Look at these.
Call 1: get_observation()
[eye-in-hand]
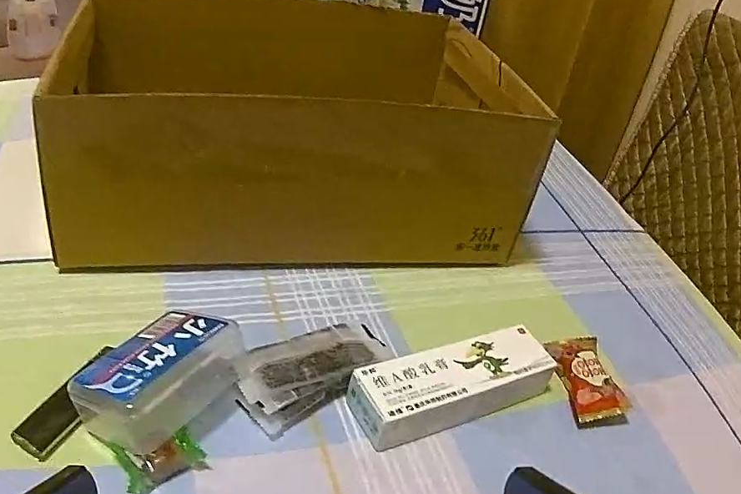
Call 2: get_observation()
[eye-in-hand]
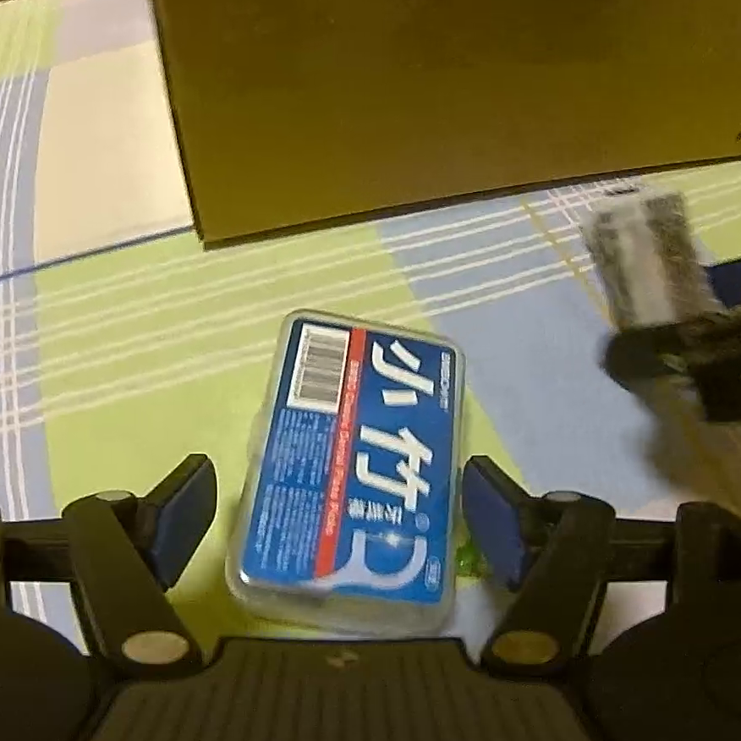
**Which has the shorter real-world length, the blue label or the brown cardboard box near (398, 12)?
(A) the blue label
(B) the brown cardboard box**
A

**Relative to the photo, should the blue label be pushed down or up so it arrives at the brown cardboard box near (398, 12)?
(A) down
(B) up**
B

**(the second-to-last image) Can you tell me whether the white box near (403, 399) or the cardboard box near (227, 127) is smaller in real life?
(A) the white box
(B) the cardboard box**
A

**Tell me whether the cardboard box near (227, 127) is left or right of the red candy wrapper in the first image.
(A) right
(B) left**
B

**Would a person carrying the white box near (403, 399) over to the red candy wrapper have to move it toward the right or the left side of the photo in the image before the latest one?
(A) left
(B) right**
B

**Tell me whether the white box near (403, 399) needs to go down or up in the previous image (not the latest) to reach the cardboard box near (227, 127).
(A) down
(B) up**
B

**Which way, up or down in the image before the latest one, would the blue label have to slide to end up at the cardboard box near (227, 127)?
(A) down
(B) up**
B

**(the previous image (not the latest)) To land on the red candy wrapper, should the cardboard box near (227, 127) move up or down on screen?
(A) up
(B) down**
B

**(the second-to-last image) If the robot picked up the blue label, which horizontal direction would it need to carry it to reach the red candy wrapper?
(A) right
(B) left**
A

